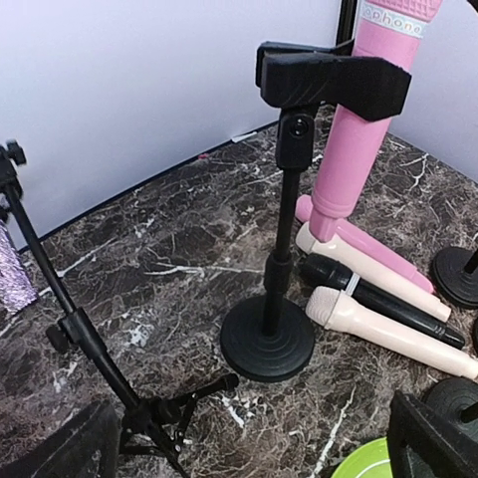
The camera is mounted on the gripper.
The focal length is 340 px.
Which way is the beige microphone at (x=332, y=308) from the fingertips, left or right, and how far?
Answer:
Right: 9.2 cm
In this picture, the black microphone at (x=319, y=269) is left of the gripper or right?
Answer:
Right
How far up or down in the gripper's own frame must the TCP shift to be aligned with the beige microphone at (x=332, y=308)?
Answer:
Down: 13.1 cm
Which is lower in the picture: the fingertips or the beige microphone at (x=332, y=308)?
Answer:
The fingertips
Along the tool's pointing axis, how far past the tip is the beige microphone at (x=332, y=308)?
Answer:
24.3 cm
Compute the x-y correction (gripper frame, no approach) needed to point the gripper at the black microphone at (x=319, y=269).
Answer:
Right: 8.6 cm and down: 11.3 cm
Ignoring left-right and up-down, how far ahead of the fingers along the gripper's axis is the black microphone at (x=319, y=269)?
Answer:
30.0 cm
